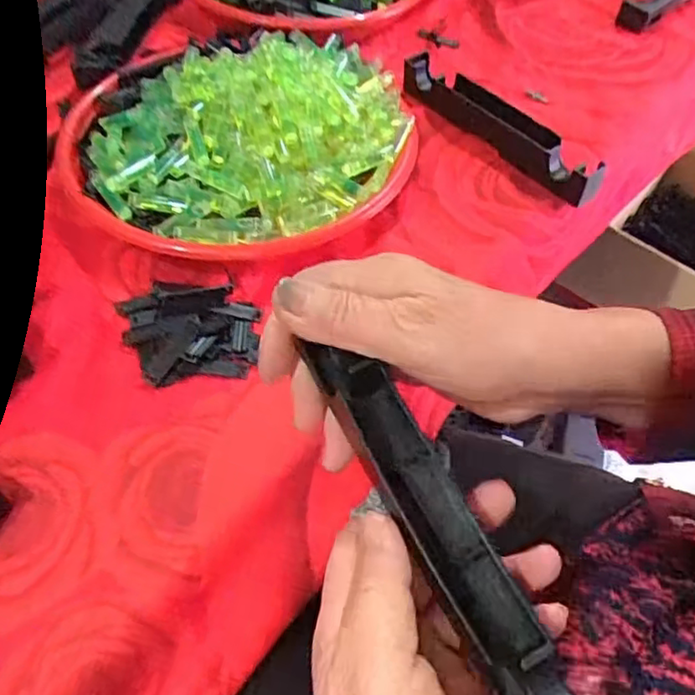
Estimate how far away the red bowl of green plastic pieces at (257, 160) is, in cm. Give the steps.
Edge pixels: (63, 191), (414, 119)
Real size ≈ 25.5 cm
Size in pixels = √((414 - 63)² + (191 - 119)²) = 358 px
Focal length ≈ 650 px
Distance from the camera = focal length × real size / size in pixels = 650 × 25.5 / 358 = 46.3 cm
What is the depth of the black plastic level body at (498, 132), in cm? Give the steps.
Edge pixels: (404, 65), (597, 190)
Real size ≈ 17.7 cm
Size in pixels = √((597 - 404)² + (190 - 65)²) = 230 px
Distance from the camera = focal length × real size / size in pixels = 650 × 17.7 / 230 = 50.0 cm
